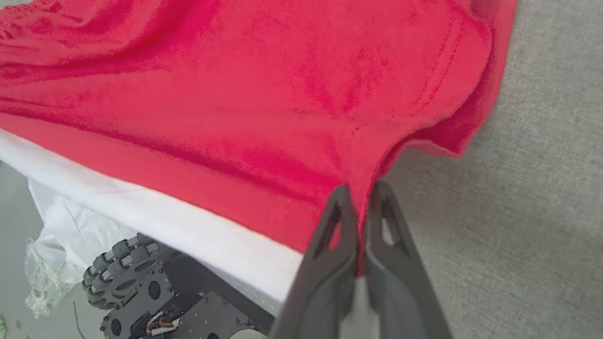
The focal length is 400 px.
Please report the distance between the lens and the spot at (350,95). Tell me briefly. I'd estimate 15.5 cm.
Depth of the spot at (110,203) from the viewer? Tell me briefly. Depth: 17.8 cm.
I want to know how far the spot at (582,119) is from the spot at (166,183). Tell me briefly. My estimate is 15.4 cm.
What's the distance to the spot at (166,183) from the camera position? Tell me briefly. Its depth is about 17.2 cm.
